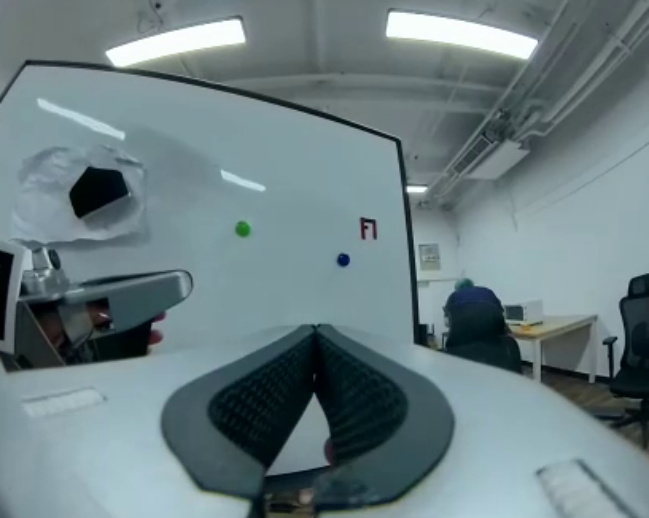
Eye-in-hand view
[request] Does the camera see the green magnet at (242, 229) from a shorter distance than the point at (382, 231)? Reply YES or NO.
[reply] YES
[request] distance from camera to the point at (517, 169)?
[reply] About 289.7 centimetres
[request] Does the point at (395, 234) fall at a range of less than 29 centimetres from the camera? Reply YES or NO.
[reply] NO
